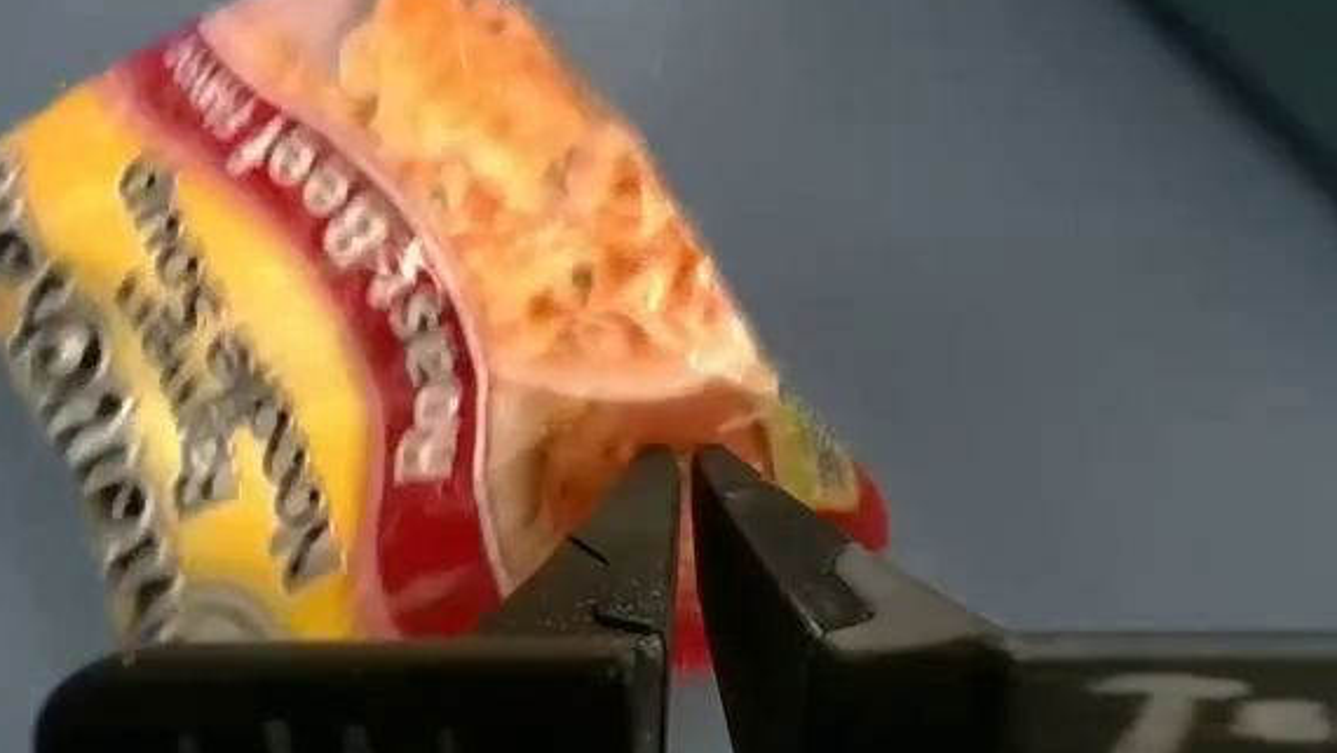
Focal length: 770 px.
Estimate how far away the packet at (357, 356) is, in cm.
10.9
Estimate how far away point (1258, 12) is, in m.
0.130
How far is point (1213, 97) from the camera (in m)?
0.149
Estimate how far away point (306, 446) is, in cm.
10.4
